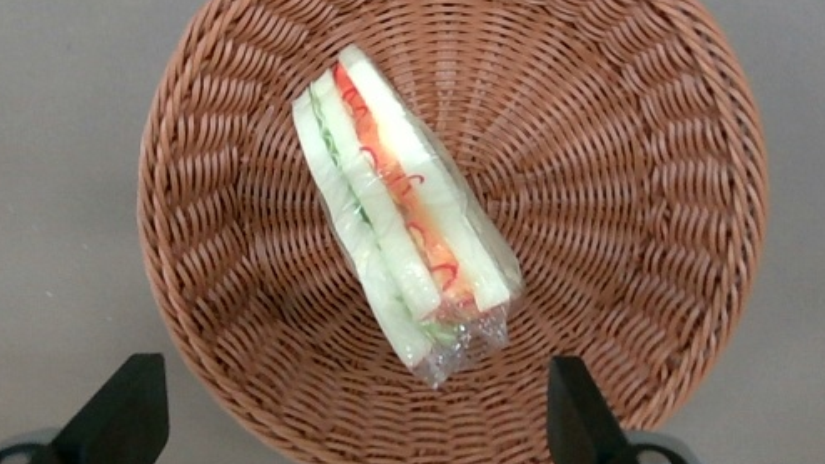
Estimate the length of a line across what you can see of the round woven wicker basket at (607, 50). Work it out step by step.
Actual size: about 28.9 cm
Edge pixels: (178, 341), (724, 38)
Size in the image = sqrt((724 - 178)^2 + (341 - 38)^2) = 624 px
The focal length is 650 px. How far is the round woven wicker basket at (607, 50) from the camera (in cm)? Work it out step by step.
Depth = focal length * actual size / size in the image = 650 * 28.9 / 624 = 30.1 cm
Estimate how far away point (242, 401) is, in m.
0.314
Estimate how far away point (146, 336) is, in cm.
36.9
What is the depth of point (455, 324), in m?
0.232
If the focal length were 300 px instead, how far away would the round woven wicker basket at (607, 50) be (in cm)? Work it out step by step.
Depth = focal length * actual size / size in the image = 300 * 28.9 / 624 = 13.9 cm
